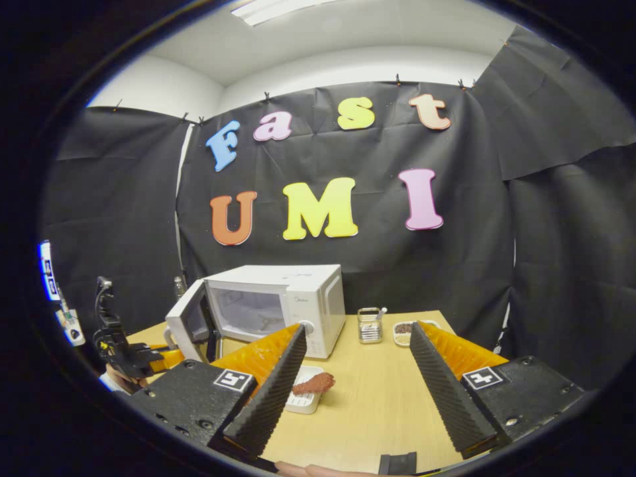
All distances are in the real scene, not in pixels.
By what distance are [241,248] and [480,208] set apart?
115.4cm

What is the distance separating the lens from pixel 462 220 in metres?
0.74

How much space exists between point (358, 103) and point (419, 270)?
3.289ft

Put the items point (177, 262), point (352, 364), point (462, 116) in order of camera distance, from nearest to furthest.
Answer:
point (352, 364)
point (462, 116)
point (177, 262)

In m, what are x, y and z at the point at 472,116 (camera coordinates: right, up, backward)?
(0.731, 0.715, -0.673)

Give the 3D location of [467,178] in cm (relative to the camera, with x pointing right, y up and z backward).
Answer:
(64.1, 31.0, -72.6)

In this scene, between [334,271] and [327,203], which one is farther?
[327,203]

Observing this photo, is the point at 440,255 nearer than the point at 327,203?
Yes

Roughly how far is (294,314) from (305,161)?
797mm

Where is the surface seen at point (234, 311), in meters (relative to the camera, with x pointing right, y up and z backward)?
(-0.333, -0.314, -0.736)

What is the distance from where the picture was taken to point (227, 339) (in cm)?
63.4

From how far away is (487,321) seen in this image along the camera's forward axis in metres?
0.67

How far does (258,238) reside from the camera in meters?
1.03

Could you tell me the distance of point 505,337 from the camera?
0.60 metres

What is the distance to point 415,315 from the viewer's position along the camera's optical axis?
0.72 m

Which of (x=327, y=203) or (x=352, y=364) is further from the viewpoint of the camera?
(x=327, y=203)

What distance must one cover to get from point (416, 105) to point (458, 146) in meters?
0.34

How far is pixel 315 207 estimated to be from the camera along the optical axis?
971 millimetres

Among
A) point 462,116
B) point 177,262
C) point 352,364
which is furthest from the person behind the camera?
point 177,262

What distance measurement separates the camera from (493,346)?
0.65 m

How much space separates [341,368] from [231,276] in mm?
470

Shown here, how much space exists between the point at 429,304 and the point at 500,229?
497mm

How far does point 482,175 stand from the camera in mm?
686
